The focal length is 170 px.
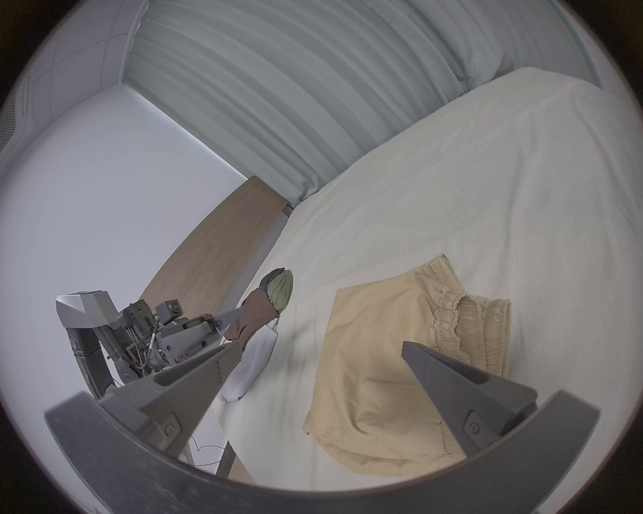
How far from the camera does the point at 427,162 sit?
1.404 feet

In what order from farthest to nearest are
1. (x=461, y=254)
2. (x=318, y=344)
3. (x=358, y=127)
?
(x=358, y=127) > (x=318, y=344) > (x=461, y=254)

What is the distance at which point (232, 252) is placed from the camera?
104.9cm

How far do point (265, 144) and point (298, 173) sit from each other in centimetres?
33.6

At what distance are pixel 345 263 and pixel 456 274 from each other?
0.861 ft

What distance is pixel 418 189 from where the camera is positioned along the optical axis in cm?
38.6

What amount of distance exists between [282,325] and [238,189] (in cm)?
116.2

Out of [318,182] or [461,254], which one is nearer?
[461,254]

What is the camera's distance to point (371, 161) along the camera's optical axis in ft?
2.716

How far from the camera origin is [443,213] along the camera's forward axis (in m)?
0.283

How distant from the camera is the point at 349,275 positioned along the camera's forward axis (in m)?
0.389

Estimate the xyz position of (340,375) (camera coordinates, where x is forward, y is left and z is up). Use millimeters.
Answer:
(210, -27, -162)

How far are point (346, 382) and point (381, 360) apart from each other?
5.5cm

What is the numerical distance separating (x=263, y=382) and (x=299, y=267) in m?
0.388

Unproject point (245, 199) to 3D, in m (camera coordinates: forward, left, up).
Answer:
(1.235, 0.577, 0.441)

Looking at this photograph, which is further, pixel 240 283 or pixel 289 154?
pixel 289 154

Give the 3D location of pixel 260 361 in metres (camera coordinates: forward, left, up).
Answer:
(0.413, 0.162, -0.282)

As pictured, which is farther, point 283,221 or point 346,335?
point 283,221

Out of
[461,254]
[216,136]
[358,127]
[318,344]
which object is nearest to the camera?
[461,254]

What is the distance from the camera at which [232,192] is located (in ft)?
3.897

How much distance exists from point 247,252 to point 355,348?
105.1 cm

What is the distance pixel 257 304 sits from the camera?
58.2cm

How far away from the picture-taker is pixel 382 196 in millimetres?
500
